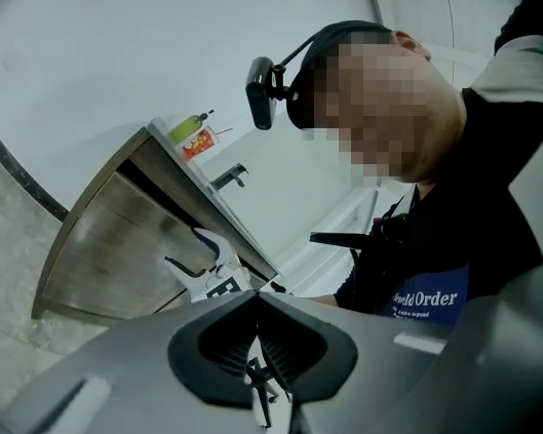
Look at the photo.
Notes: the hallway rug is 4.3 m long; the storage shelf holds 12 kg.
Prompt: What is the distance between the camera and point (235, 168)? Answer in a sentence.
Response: The depth of point (235, 168) is 707 millimetres.

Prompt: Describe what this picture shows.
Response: A tilted wide-angle view past dark gripper jaws shows a person in dark clothing with a blurred face, another gripper with white and black parts, and a counter with a few items on it.

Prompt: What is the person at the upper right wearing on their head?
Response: A dark cap with a camera attached

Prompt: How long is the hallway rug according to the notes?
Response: 4.3 m

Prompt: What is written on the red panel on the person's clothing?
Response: The panel is blue, not red, and the readable part of its text includes "Order".

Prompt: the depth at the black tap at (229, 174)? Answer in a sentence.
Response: The black tap at (229, 174) lies at roughly 703 millimetres from the camera.

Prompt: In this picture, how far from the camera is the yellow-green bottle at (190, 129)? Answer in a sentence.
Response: The yellow-green bottle at (190, 129) is at a depth of 483 millimetres.

